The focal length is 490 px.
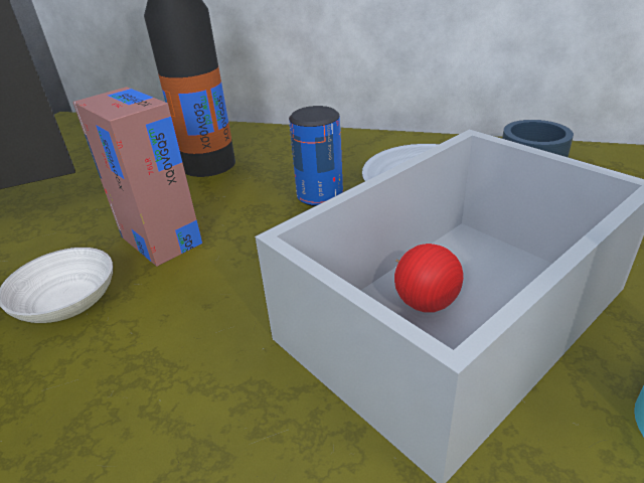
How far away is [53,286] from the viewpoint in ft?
1.809

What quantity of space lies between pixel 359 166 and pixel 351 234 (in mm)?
319

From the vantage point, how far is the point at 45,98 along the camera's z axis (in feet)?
1.820

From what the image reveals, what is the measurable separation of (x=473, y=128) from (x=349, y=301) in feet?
2.132

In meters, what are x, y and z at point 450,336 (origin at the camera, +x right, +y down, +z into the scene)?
(0.120, 0.089, 0.454)

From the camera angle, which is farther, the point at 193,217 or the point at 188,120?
the point at 188,120

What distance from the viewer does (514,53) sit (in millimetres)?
788

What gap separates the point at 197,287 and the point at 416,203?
25.8 centimetres

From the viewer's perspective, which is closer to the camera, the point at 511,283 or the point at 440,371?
the point at 440,371

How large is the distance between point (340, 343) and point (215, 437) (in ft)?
0.417

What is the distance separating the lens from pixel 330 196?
0.661 meters

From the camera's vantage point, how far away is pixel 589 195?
47.1cm

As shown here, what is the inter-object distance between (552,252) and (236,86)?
2.260 ft

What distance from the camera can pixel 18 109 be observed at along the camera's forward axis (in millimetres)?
549

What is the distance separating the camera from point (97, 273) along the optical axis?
55.6 centimetres

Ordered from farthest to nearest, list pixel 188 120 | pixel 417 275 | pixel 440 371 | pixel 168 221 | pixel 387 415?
pixel 188 120, pixel 168 221, pixel 417 275, pixel 387 415, pixel 440 371

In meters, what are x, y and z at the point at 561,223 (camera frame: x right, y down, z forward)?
(0.250, -0.018, 0.505)

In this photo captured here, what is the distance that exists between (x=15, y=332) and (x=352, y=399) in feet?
1.177

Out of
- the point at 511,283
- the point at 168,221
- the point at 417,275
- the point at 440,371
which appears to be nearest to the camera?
the point at 440,371

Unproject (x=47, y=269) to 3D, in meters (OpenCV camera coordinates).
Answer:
(-0.314, 0.032, 0.555)

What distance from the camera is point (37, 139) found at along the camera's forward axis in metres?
0.573

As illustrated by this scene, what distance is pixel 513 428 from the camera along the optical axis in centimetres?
37.6

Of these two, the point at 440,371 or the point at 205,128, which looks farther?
the point at 205,128
